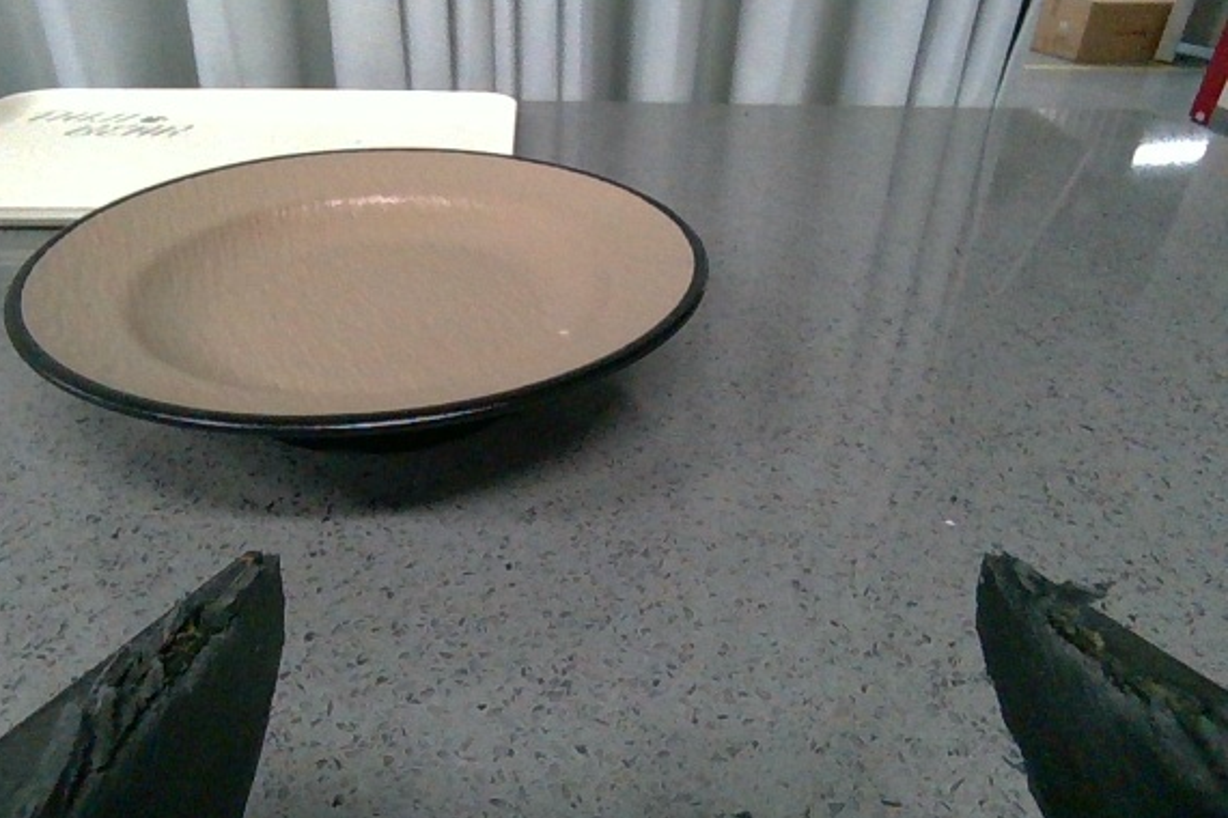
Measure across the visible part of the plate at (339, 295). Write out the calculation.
Physical size ≈ 20.6 cm
Opposite edges: (7, 321), (705, 271)
Size in the image = √((705 − 7)² + (321 − 271)²) = 700 px
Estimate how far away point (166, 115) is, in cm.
64.0
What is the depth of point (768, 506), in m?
0.251
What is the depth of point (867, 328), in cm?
35.4
